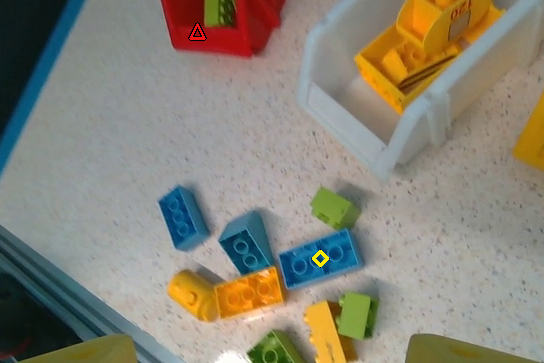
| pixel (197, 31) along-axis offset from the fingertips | 397 mm |
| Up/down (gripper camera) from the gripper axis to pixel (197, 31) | Up |
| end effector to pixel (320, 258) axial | 198 mm |
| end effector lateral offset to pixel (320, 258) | Right: 45 mm |
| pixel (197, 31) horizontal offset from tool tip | Left: 79 mm |
